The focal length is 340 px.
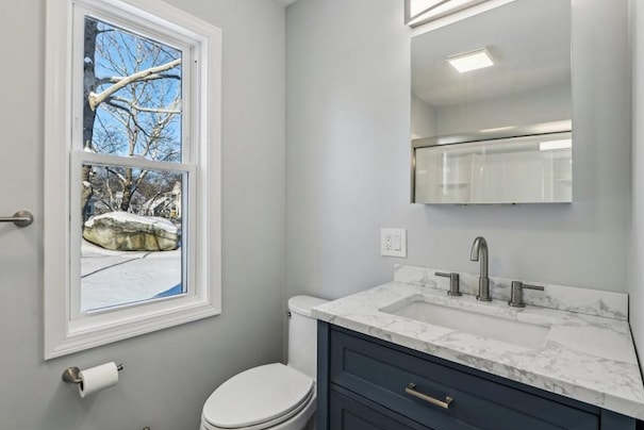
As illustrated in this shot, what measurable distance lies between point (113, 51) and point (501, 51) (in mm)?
1614

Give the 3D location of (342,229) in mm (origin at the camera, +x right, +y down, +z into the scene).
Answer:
(108, 76, 1811)

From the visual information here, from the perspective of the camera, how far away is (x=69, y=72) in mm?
1314

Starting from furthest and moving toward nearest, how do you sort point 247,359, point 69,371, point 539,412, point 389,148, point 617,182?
1. point 247,359
2. point 389,148
3. point 69,371
4. point 617,182
5. point 539,412

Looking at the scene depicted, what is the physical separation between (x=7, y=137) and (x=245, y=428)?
1290 mm

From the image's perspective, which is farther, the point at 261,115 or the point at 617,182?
the point at 261,115

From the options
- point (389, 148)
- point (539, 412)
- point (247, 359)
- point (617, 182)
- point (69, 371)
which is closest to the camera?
point (539, 412)

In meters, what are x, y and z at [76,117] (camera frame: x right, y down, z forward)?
(-0.99, -0.39, 1.36)

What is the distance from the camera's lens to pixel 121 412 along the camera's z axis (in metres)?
1.42

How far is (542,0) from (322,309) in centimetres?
133

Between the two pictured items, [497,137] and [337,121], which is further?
[337,121]

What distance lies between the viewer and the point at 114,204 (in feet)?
4.84

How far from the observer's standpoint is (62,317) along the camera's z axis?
125 cm

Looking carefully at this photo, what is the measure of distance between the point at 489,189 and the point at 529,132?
9.5 inches

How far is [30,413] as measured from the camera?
3.90ft

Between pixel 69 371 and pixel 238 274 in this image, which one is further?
pixel 238 274

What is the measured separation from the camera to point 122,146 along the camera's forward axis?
1499mm

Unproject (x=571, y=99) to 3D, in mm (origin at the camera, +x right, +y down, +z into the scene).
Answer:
(831, -386, 1121)

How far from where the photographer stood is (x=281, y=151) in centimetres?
209

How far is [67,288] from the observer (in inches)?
50.5

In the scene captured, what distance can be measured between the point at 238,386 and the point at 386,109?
1.43 m

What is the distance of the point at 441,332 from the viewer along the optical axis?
3.16 feet

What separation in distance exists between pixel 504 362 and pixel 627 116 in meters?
0.87
